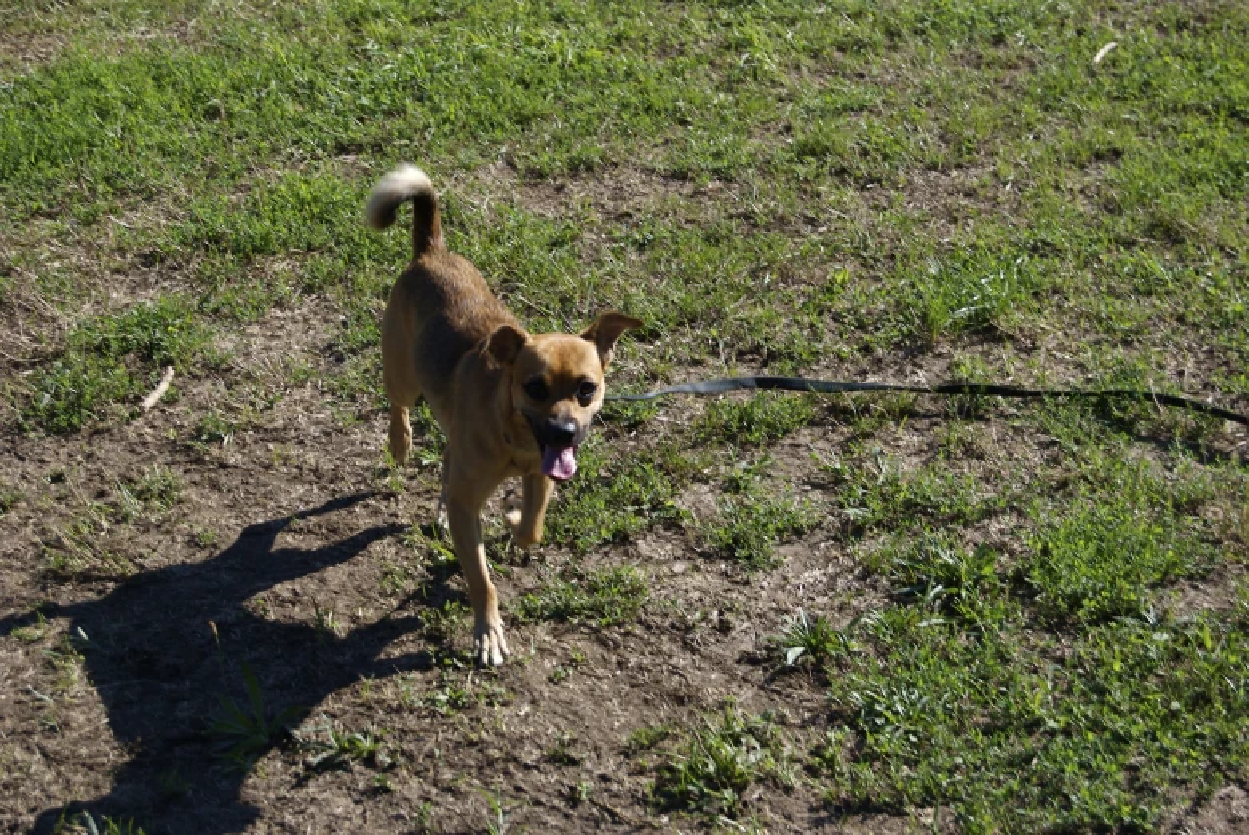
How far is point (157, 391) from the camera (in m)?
6.57
